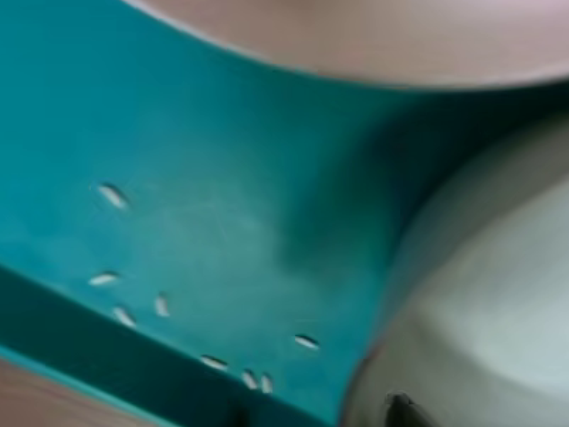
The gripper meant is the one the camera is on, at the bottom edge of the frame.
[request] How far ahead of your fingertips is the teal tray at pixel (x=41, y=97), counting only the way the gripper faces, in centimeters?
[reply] 3.3 cm.
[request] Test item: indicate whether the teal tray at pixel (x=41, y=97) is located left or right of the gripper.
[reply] Left.
